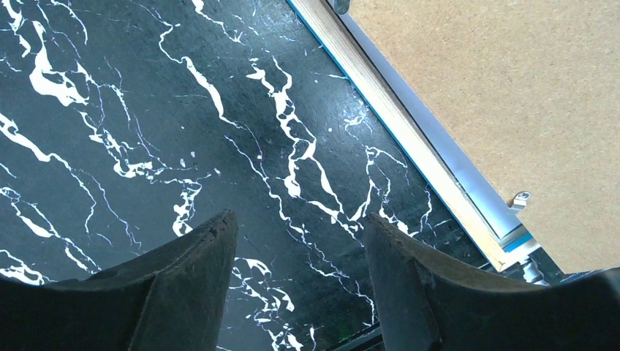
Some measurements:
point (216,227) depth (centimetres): 11.8
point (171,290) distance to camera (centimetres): 7.7
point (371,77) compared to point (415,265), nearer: point (415,265)
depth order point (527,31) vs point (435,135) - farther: point (435,135)
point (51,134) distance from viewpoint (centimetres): 24.1
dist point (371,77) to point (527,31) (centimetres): 10.2
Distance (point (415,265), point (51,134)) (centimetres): 28.1
